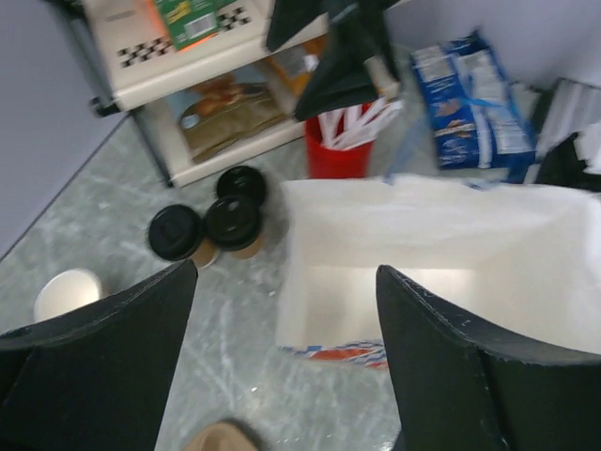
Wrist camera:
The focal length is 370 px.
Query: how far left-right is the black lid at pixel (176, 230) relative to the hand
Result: Left: 6.8 in.
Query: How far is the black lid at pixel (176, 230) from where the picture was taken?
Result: Roughly 20.7 in.
